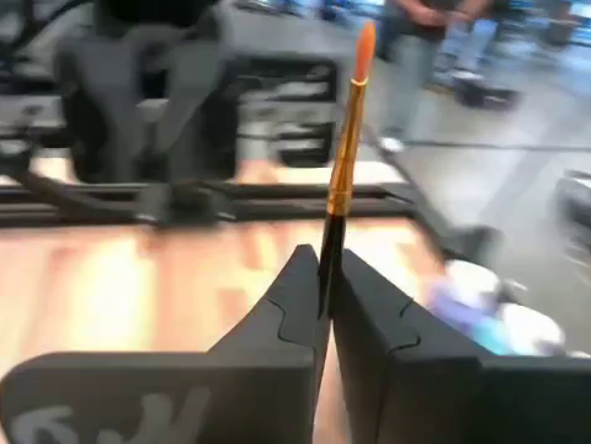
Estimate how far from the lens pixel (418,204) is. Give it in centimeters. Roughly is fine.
67 cm
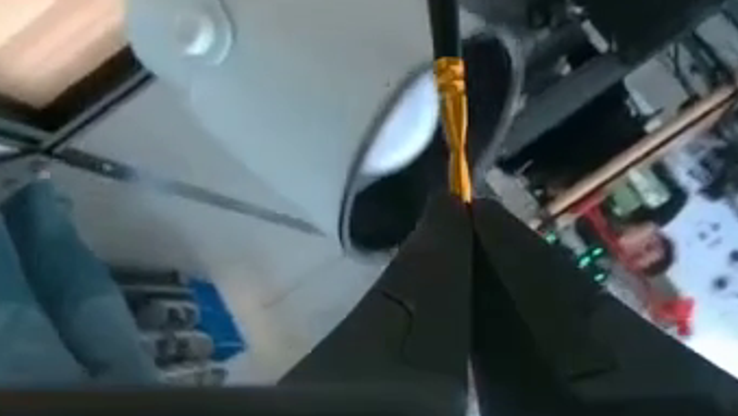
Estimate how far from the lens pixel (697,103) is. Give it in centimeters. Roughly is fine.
241 cm
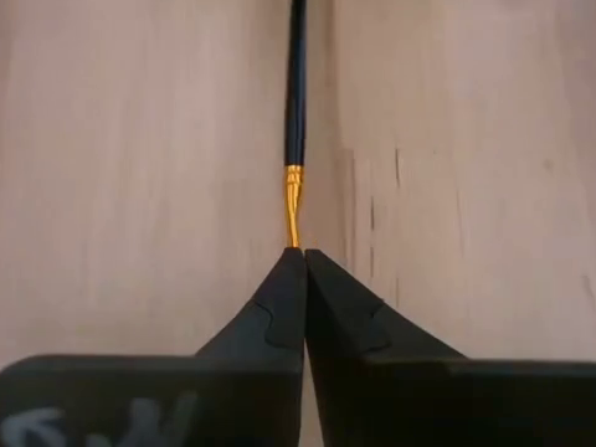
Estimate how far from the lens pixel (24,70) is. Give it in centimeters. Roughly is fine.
15 cm
